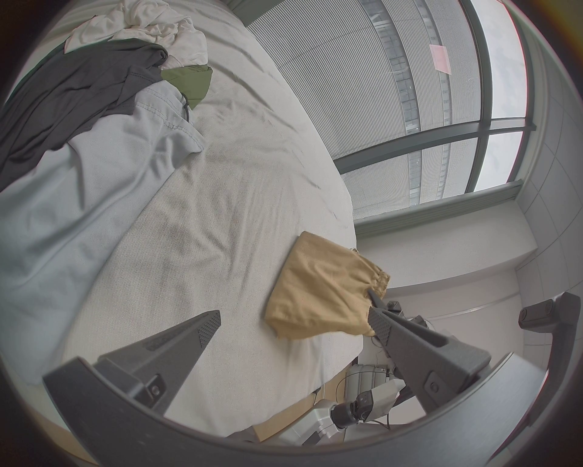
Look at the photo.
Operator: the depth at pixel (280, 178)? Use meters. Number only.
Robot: 0.420
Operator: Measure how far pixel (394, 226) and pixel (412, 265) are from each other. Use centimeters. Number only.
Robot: 53.4
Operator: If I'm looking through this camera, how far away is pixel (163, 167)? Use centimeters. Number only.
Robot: 15.8
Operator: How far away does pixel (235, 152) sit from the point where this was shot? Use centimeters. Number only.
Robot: 29.0
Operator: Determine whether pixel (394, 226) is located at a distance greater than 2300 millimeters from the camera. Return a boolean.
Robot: false
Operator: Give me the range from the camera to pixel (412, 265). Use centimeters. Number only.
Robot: 158.9
